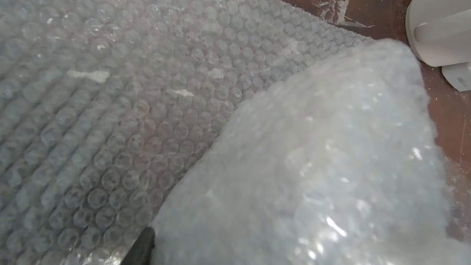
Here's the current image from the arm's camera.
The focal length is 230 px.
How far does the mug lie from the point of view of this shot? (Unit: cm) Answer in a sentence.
The z-distance from the camera to the mug is 19 cm.

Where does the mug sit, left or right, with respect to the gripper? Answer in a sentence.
With the gripper as reference, the mug sits to the right.

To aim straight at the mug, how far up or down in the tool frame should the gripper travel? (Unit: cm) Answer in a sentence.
Seen from the wrist camera, the mug sits off the gripper axis vertically, at 7 cm up.

